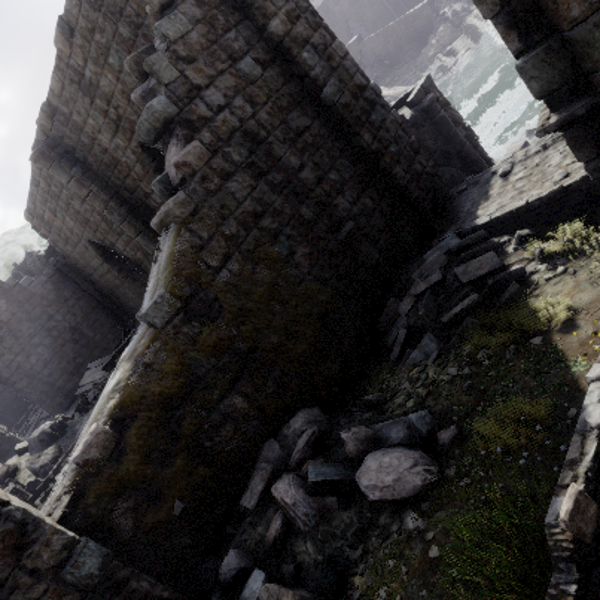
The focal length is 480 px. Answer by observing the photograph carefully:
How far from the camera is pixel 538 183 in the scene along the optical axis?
27.7 feet

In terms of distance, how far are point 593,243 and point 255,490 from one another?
19.8ft

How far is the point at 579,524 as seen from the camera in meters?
2.84

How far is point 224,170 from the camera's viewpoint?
8.28 m

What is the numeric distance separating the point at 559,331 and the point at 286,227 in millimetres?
4816

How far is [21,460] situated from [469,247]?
15720mm

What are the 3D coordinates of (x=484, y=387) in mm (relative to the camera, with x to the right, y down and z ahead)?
(2399, 1150, 5971)

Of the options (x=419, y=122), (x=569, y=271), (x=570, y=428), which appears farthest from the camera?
(x=419, y=122)

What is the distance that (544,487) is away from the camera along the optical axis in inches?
170

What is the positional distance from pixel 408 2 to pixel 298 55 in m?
43.7

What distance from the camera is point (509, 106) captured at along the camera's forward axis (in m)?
23.0

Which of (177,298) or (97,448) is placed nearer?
(97,448)

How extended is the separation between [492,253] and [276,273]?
367 cm

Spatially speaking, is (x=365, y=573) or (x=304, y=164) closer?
(x=365, y=573)

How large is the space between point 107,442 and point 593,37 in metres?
7.79

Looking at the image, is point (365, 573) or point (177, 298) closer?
point (365, 573)

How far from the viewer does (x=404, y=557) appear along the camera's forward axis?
4.78 m

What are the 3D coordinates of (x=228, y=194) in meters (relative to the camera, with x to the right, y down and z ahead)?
(-1.17, -1.74, 8.23)

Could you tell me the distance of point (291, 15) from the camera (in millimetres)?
9359

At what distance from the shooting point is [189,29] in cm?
844

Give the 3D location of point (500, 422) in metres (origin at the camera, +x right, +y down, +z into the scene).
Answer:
(2.26, 1.38, 5.13)

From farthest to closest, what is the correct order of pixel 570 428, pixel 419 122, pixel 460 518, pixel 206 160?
pixel 419 122
pixel 206 160
pixel 570 428
pixel 460 518

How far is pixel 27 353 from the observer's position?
923 inches
